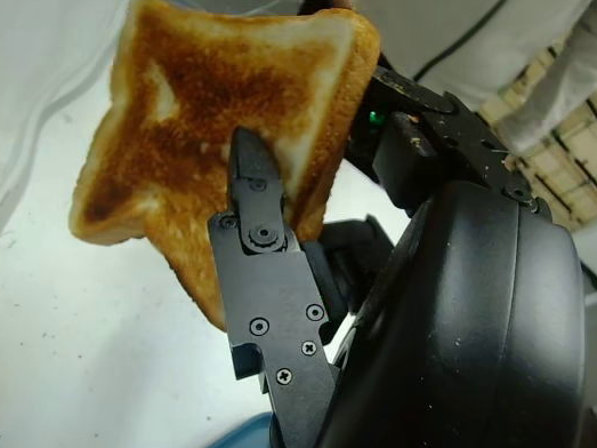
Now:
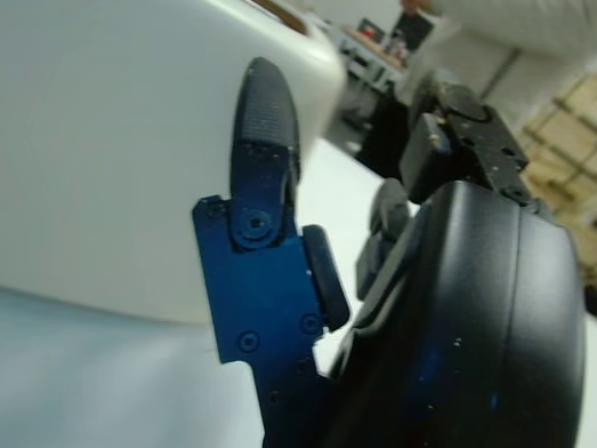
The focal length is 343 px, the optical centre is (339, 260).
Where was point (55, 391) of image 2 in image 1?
out of view
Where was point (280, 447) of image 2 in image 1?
on the gripper
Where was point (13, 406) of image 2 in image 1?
out of view
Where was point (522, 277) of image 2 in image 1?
on the gripper
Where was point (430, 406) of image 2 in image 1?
on the gripper
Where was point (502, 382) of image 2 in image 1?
on the gripper
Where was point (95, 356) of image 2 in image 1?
out of view
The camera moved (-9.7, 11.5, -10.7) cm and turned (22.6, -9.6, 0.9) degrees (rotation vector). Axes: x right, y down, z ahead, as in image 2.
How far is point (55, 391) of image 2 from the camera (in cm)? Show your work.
In image 1: out of view, so can't triangulate
Depth by eye: about 16.3 cm
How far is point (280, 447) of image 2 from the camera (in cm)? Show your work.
In image 1: it moves with the camera, so can't triangulate
Depth by eye: about 6.6 cm
